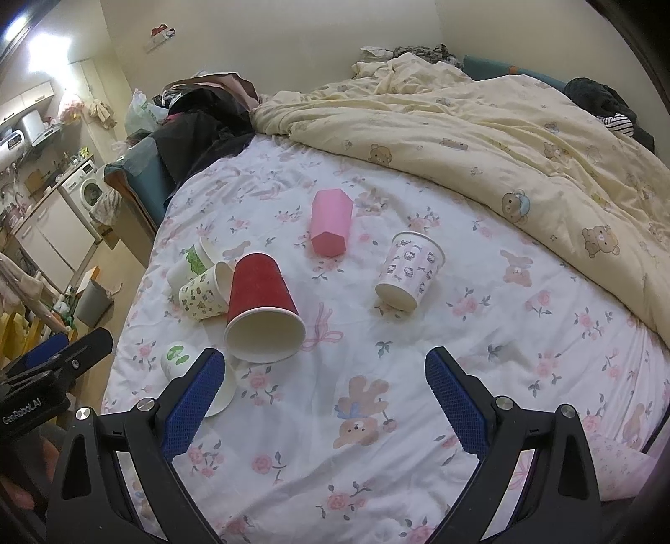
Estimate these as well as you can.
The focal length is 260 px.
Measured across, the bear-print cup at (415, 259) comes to 5.8 centimetres.
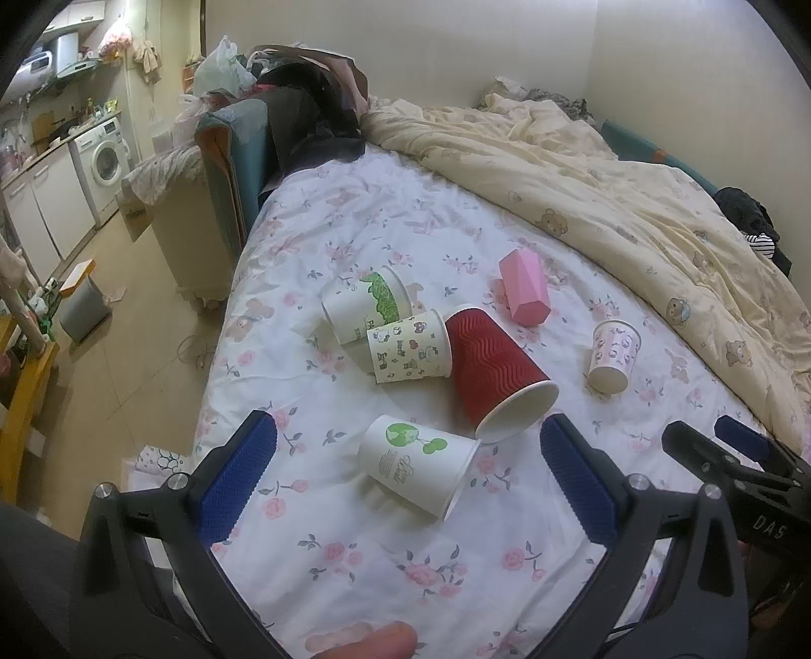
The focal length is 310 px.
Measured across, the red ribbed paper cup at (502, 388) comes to 7.1 centimetres.
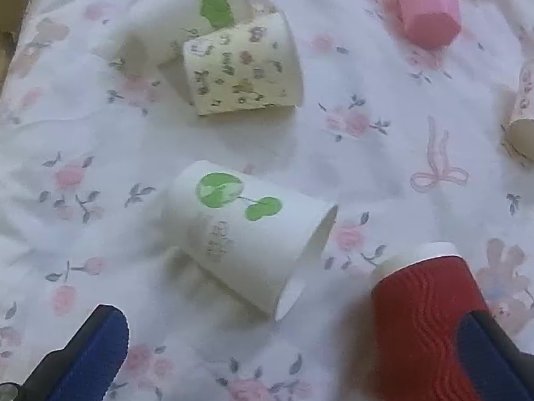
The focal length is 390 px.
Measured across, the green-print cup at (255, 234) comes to 5.8 centimetres.
